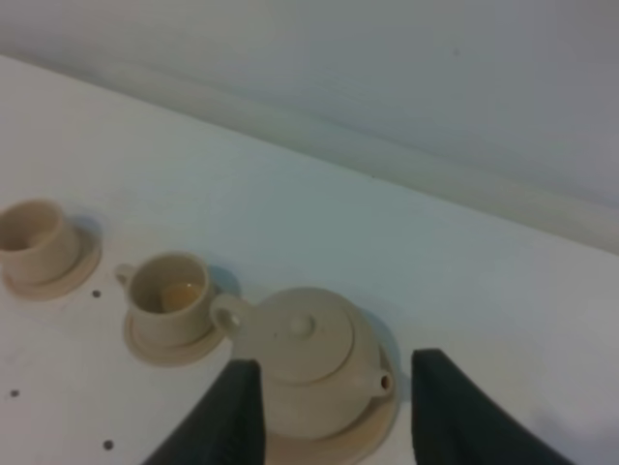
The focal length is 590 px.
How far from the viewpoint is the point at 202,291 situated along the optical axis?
0.376 metres

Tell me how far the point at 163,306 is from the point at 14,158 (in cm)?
23.8

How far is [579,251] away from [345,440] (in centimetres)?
22.4

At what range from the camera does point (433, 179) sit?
50.7cm

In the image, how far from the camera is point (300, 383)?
0.306 m

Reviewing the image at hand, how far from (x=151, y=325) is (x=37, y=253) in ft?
0.342

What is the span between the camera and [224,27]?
0.516 meters

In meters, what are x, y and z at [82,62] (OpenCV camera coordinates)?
(-0.252, -0.187, 0.653)

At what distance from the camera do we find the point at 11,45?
669mm

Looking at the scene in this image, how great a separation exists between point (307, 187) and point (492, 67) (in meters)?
0.170

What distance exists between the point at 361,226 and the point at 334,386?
17.6 centimetres

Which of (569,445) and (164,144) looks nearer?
(569,445)

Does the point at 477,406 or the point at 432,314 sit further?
the point at 432,314

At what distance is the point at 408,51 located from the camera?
442 mm

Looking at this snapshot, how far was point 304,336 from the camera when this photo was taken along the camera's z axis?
0.315 metres

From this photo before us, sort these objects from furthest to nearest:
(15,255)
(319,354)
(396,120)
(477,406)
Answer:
(396,120) > (15,255) > (319,354) > (477,406)

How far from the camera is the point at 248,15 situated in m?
0.494

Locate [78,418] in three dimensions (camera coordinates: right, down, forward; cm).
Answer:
(-14.4, 11.5, 36.8)

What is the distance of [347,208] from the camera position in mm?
474

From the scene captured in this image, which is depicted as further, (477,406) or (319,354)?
(319,354)

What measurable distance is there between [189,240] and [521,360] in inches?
10.03

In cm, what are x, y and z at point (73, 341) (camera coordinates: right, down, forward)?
(-16.3, 7.3, 40.5)

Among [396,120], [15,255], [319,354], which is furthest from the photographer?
[396,120]
